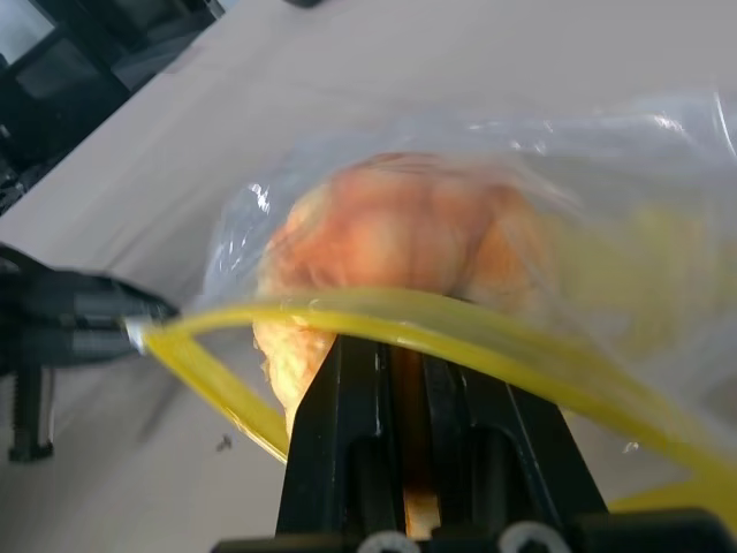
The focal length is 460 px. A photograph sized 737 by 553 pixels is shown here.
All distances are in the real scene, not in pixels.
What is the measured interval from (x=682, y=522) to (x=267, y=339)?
0.07 m

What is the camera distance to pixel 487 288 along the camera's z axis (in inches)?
3.46

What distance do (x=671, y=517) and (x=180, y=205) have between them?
0.39m

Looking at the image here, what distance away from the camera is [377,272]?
0.281 ft

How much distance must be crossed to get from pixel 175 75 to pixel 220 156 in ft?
1.18

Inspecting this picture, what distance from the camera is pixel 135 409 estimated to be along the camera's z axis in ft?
0.80

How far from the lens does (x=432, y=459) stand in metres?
0.06

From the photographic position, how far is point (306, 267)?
0.318ft

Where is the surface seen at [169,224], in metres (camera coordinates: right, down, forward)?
(-0.158, -0.040, 0.364)

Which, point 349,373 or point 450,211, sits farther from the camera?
point 450,211

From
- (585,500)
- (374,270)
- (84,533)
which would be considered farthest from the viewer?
(84,533)

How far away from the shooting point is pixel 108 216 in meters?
0.44

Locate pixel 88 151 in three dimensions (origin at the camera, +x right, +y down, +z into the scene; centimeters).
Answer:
(-39.9, -17.6, 64.1)

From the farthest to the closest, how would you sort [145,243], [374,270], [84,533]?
[145,243] → [84,533] → [374,270]

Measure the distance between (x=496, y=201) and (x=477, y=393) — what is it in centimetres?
4.9

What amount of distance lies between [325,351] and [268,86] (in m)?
0.43

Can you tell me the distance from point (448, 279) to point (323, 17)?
1.669ft

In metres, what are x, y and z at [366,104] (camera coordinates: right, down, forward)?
(0.001, -0.124, 0.329)

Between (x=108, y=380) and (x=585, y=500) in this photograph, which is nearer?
(x=585, y=500)

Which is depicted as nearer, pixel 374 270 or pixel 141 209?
pixel 374 270

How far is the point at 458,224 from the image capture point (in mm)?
93

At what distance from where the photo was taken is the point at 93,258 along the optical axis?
39.4 cm

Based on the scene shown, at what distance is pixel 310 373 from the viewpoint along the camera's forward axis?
0.09m
